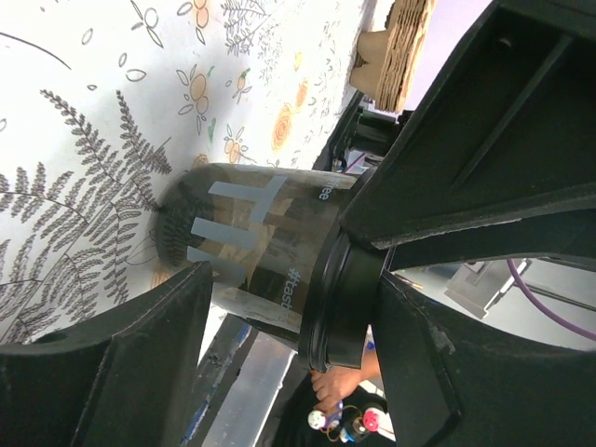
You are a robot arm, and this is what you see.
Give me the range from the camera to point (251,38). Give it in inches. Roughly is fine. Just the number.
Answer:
8
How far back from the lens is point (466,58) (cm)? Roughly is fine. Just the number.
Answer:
11
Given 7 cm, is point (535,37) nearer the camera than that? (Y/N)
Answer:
N.
